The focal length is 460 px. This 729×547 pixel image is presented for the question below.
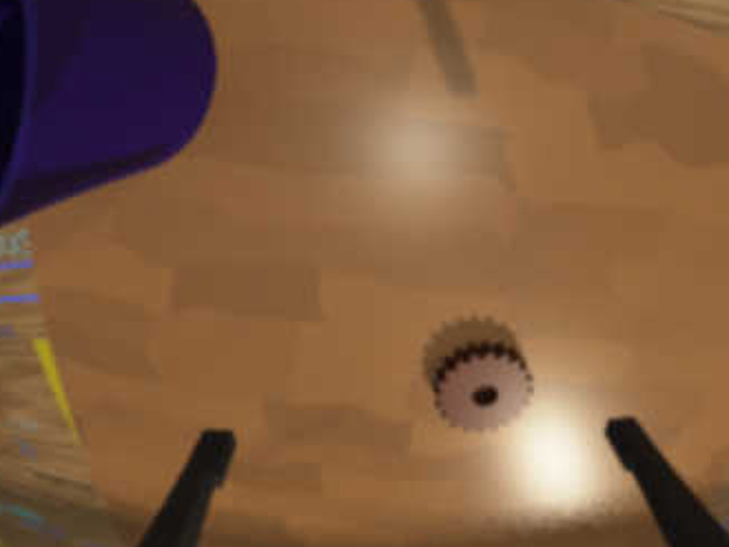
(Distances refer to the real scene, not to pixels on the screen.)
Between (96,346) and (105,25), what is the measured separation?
0.511 feet

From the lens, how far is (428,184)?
15.2cm

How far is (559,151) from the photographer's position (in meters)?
0.144

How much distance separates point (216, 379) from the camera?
188 millimetres

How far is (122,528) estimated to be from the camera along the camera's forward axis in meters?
0.244

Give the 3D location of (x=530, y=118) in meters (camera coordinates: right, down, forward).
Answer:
(0.055, -0.052, 0.141)

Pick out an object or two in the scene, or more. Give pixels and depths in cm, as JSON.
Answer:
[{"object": "mug", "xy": [85, 65], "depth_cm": 7.5}, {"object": "gear", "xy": [477, 373], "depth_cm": 16.5}]

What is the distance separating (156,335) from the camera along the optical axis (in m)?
0.183

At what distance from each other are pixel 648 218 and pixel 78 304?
23.9 cm

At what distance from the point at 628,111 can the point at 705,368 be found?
126 millimetres

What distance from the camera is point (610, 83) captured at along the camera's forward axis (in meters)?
0.133

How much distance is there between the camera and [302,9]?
0.133 meters

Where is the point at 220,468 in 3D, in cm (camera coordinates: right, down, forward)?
(-3.2, 4.3, 9.2)

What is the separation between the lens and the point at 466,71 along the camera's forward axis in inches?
5.40
